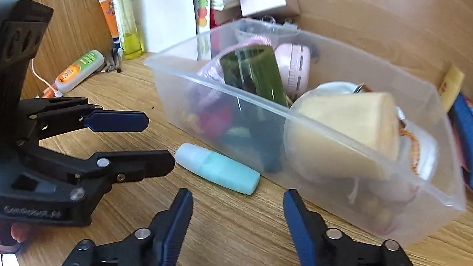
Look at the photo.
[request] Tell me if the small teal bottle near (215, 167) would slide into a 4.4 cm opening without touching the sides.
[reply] Yes.
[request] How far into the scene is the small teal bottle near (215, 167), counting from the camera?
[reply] ~15.7 cm.
